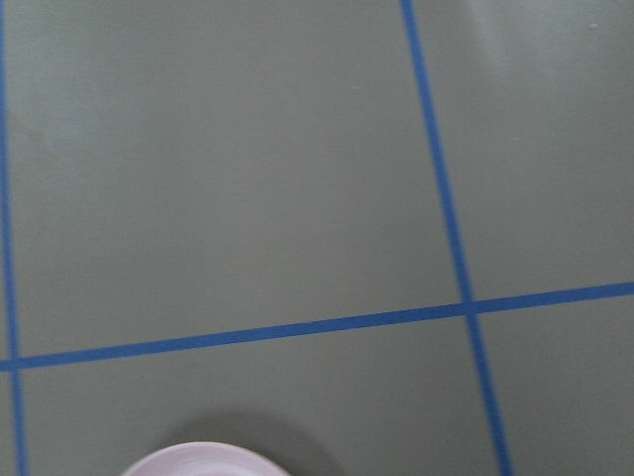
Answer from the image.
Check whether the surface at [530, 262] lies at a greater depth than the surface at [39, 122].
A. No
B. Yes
A. No
